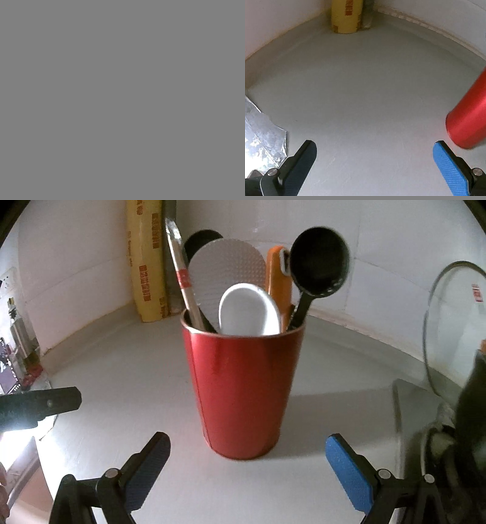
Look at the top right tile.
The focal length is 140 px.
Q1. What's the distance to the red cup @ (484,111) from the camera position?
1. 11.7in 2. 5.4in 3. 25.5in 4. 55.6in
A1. 2

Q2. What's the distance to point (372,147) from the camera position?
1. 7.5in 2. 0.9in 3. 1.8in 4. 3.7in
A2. 1

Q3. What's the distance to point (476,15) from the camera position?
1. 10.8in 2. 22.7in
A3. 1

